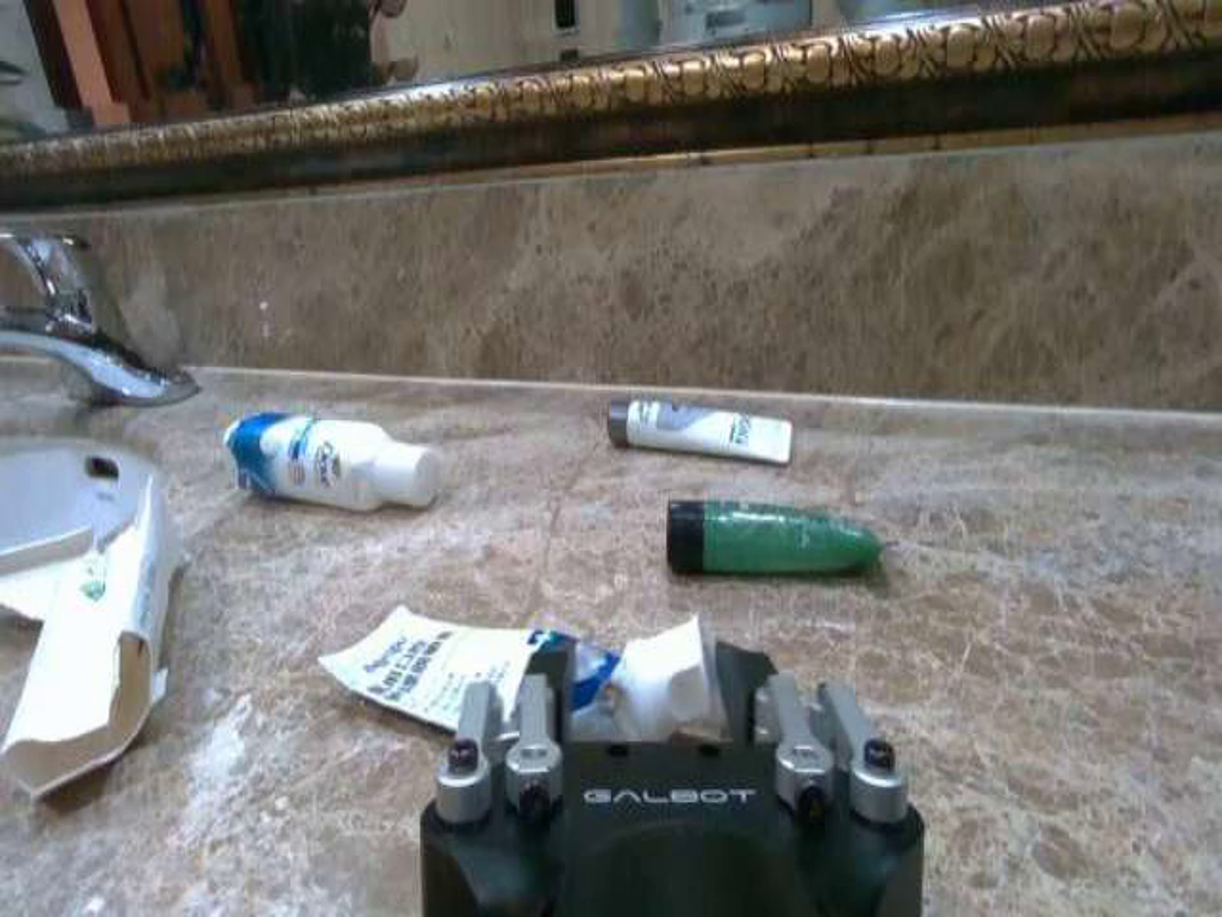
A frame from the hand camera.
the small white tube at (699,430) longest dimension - 4.5 inches
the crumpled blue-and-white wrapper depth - 10.1 inches
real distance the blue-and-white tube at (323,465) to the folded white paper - 4.8 inches
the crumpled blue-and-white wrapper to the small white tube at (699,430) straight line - 7.6 inches
